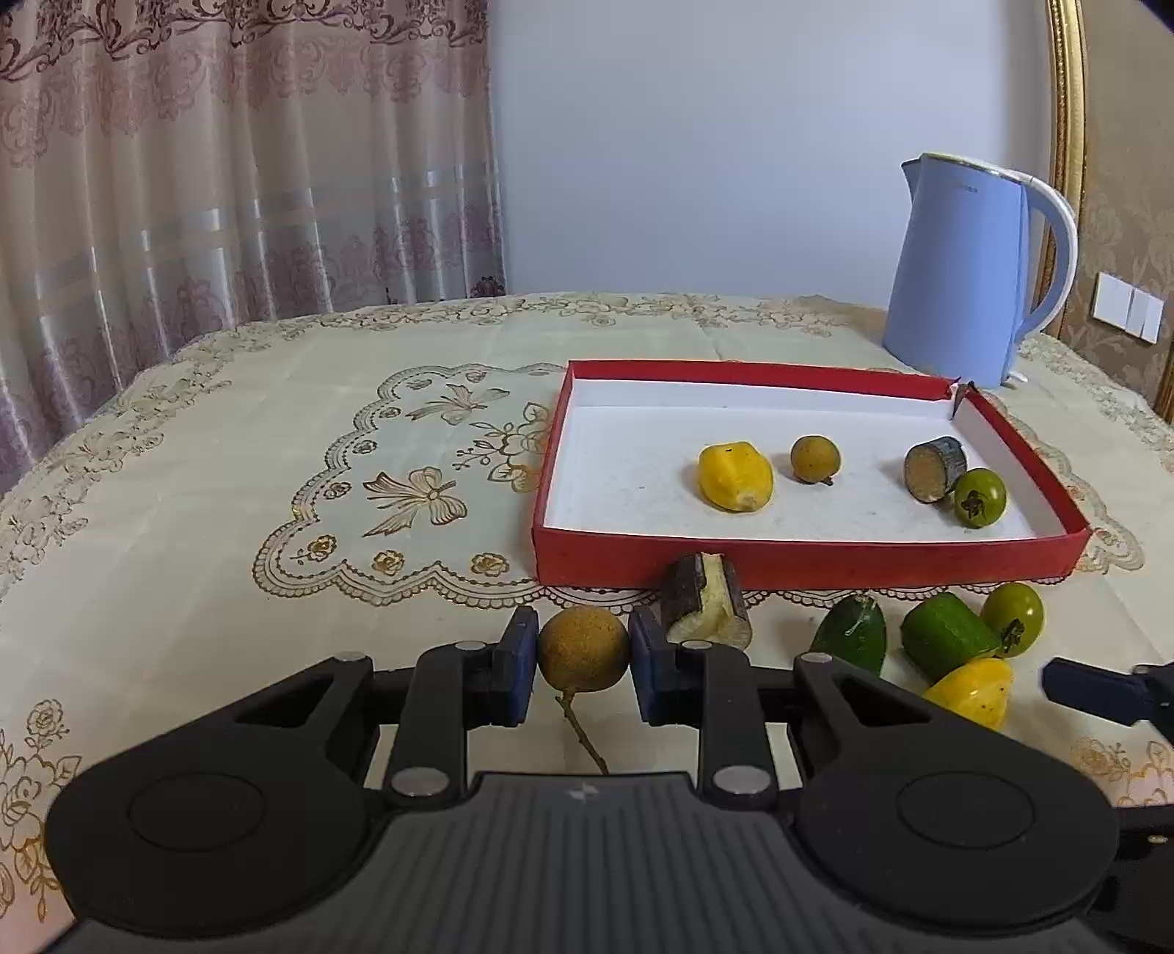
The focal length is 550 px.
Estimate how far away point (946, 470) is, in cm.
27.2
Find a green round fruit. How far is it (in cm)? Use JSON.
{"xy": [1012, 610], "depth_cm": 18.3}
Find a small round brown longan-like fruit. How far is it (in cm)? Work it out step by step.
Position in the image: (580, 641)
Endpoints: (583, 606), (583, 691)
Size in the image = 691 - 606 = 85 px
True size: about 2.1 cm
Distance from the camera = focal length * true size / size in the image = 550 * 2.1 / 85 = 13.6 cm
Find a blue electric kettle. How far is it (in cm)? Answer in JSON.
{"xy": [960, 316], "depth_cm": 43.0}
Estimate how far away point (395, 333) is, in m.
0.549
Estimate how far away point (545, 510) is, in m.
0.257
